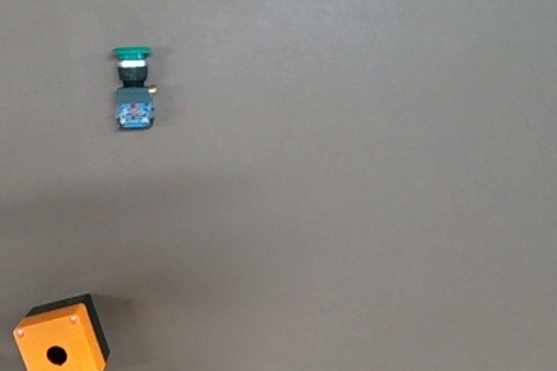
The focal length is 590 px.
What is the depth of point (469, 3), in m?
0.569
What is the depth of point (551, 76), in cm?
58.5
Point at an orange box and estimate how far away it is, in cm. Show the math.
Position in the image: (59, 336)
Edges: (23, 358), (102, 332)
Span in pixels = √((102 − 23)² + (358 − 332)²) = 83 px
Physical span ≈ 8.6 cm
Depth = focal length × physical span ÷ span in pixels = 590 × 8.6 ÷ 83 = 61.1 cm
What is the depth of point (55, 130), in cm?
61.0
